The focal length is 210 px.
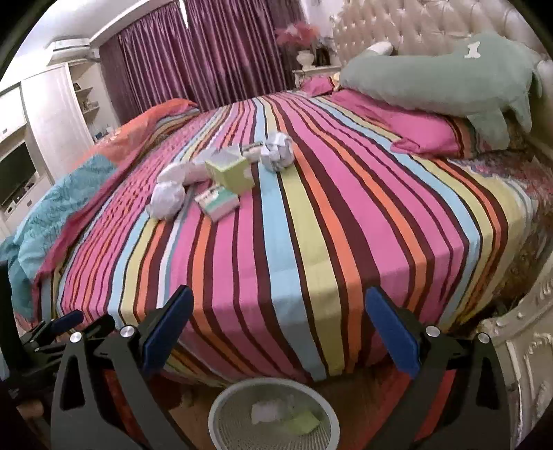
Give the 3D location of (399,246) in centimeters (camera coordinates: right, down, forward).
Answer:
(13.5, 2.2, 21.3)

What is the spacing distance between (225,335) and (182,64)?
319.7 centimetres

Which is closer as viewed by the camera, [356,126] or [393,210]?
[393,210]

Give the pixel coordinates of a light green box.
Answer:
(304, 422)

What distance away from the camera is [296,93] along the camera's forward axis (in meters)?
1.156

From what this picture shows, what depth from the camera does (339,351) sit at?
0.863 feet

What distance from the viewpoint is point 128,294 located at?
246mm

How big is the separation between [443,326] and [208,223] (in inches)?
18.16

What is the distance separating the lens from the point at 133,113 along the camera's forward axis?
7.438 feet

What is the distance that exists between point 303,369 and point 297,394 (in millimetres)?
164

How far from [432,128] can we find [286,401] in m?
0.706

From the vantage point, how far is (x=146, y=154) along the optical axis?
837 millimetres

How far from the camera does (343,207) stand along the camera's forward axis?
0.274m

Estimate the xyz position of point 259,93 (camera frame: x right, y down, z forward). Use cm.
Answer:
(-29.6, -180.7, 247.2)

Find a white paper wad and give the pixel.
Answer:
(264,412)

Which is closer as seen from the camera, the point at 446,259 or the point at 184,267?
the point at 446,259

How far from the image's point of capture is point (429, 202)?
0.240m

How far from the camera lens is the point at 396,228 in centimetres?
22.8

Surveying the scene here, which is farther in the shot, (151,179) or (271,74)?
(271,74)
